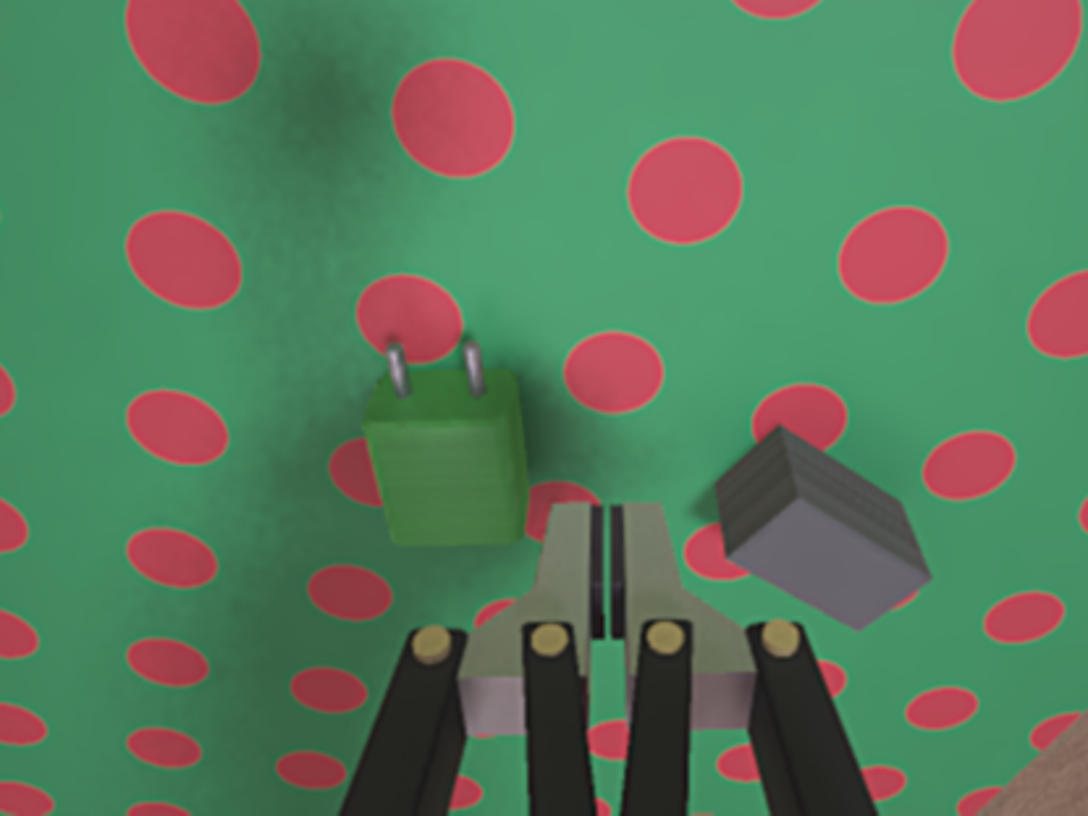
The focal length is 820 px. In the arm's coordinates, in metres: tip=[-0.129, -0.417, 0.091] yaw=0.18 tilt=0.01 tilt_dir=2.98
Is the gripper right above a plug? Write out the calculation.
Plug: pixel (449, 452)
Going straight down, the gripper lands at: (610, 272)
Error right in the image: about -0.041 m
Error up in the image: about -0.038 m
Image right, in the arm's axes = (cos(yaw), sin(yaw)) = (cos(0.18), sin(0.18)) = (0.984, 0.179)
Image up, in the arm's axes = (-sin(yaw), cos(yaw)) = (-0.179, 0.984)
Move = error right * image right + error up * image up = -0.041 * (0.984, 0.179) + (-0.038) * (-0.179, 0.984) = (-0.034, -0.045) m
New position = tip + move = (-0.129, -0.417) + (-0.034, -0.045) = (-0.163, -0.462) m
Length of the move = sqrt((-0.034)^2 + (-0.045)^2) = 0.056 m
Lined up (within 0.02 m)? 0.056 >= 0.02, so no
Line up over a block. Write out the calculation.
Block: pixel (819, 531)
Going straight down, the gripper lands at: (610, 272)
Error right in the image: about 0.054 m
Error up in the image: about -0.059 m
Image right, in the arm's axes = (cos(yaw), sin(yaw)) = (cos(0.18), sin(0.18)) = (0.984, 0.179)
Image up, in the arm's axes = (-sin(yaw), cos(yaw)) = (-0.179, 0.984)
Move = error right * image right + error up * image up = 0.054 * (0.984, 0.179) + (-0.059) * (-0.179, 0.984) = (0.064, -0.048) m
New position = tip + move = (-0.129, -0.417) + (0.064, -0.048) = (-0.065, -0.465) m
Length of the move = sqrt(0.064^2 + (-0.048)^2) = 0.080 m
Lined up already (within 0.02 m)? 0.080 >= 0.02, so no
